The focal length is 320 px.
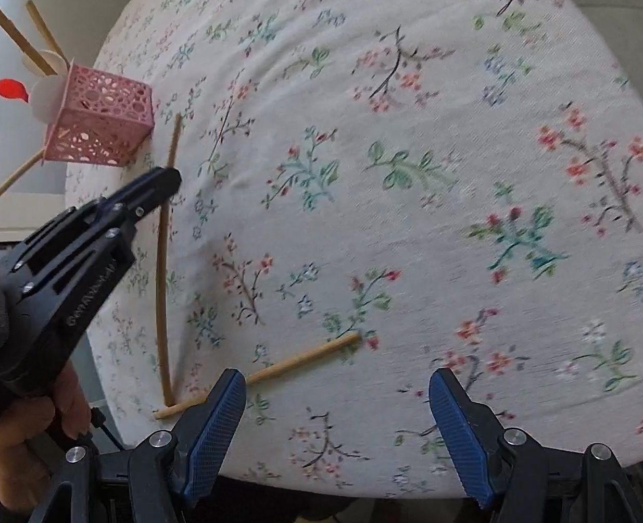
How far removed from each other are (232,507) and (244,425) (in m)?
0.261

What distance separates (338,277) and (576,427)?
0.140 metres

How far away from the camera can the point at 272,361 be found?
18.4cm

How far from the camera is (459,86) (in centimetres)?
12.5

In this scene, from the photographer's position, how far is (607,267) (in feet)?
0.303

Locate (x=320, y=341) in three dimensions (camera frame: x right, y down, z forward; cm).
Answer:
(-0.1, 4.2, 16.6)

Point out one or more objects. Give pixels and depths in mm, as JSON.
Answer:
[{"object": "pink perforated holder", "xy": [99, 122], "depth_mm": 217}]

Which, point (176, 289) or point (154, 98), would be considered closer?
point (176, 289)

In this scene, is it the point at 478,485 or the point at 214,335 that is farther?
the point at 214,335

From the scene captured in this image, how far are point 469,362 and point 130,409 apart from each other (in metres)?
0.366

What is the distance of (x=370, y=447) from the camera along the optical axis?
150 mm

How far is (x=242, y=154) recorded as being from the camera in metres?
0.194

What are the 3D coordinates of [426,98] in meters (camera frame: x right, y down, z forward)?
(0.049, -0.079, 0.133)

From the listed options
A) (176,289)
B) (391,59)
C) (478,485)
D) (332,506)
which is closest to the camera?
(478,485)

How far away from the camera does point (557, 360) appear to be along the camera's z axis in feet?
0.340

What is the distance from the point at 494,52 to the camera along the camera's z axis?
0.113 meters

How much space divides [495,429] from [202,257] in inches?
7.98

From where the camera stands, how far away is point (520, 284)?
114 millimetres
